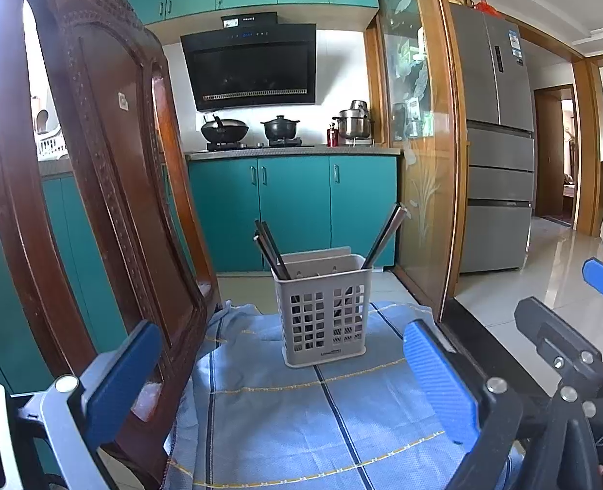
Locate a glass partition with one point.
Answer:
[425, 144]

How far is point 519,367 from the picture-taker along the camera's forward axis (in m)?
0.892

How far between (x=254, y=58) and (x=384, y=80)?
3.046ft

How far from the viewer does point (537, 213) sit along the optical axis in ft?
10.583

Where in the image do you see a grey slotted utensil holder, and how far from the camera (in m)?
(323, 314), 0.433 m

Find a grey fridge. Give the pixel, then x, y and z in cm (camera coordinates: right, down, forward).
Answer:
[493, 144], at (125.0, -62.9, 154.7)

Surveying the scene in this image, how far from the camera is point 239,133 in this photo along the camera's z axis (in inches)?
71.69

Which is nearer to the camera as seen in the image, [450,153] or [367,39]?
[450,153]

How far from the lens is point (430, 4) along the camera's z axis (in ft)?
3.131

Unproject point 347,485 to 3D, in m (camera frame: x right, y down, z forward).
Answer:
(0.055, 0.259, 0.240)

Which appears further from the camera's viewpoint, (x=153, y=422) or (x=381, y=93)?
(x=381, y=93)

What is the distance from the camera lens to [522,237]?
1714 millimetres

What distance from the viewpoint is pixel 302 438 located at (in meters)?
0.310

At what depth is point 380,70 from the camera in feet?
6.177

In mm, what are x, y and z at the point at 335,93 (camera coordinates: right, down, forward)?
(274, -1168, 2082)

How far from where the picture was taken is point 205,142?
207.1 cm

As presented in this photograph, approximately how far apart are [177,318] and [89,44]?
36.4cm

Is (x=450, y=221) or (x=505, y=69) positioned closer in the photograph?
(x=450, y=221)

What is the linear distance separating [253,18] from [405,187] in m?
1.533

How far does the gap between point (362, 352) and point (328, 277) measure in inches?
6.18

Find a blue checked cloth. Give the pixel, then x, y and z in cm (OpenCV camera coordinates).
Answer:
[318, 450], at (2.5, 24.4, 29.2)
